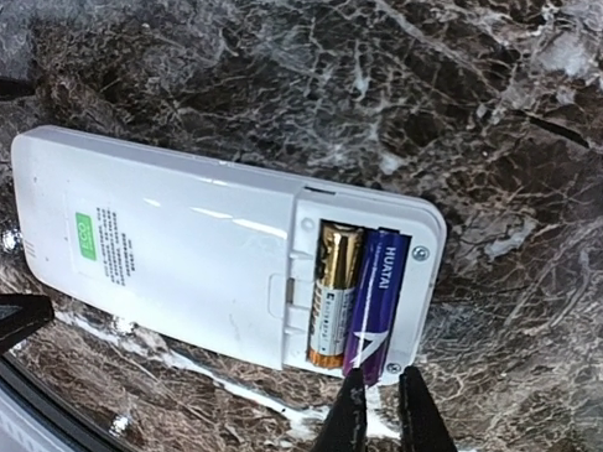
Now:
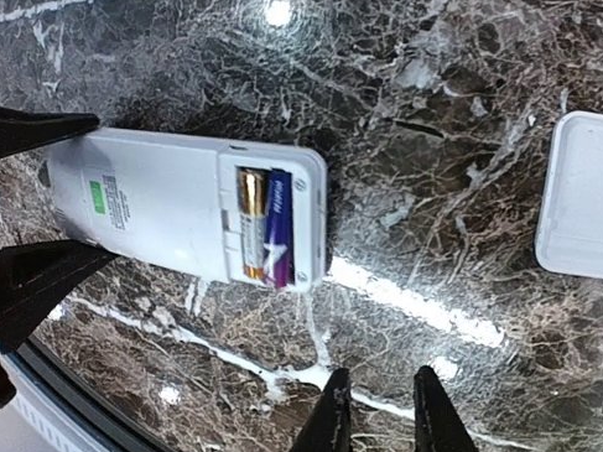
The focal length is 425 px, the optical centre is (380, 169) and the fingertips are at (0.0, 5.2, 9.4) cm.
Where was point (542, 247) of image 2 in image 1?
out of view
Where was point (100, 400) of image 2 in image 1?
[69, 408]
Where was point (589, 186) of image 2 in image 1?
out of view
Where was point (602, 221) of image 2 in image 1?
out of view
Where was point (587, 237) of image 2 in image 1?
out of view
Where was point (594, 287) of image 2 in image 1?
out of view
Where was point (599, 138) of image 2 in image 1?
out of view
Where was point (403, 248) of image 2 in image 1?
[507, 284]
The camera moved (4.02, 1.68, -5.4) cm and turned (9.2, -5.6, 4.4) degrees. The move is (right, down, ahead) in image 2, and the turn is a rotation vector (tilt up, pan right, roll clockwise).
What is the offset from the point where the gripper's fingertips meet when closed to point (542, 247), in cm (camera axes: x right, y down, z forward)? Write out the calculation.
Match in image 1: out of view, so can't triangulate
Depth ≈ 13.4 cm
Right of the camera ≈ 5.4 cm
Down from the camera ≈ 2.6 cm
Offset = (right, down, depth) - fingertips = (5.4, 2.6, 13.4) - (0.0, 5.2, 9.4) = (5.4, -2.6, 4.0) cm
Is that point where the fingertips would close? no
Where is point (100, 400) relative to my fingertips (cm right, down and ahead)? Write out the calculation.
Match in image 1: (69, 408)
Lens distortion: too large to triangulate
Depth ≈ 20.7 cm
Right of the camera ≈ -18.3 cm
Down from the camera ≈ 15.1 cm
Offset = (right, down, depth) - fingertips = (-18.3, 15.1, 20.7) - (0.0, 5.2, 9.4) = (-18.3, 9.9, 11.3) cm
Is that point where the fingertips would close? no
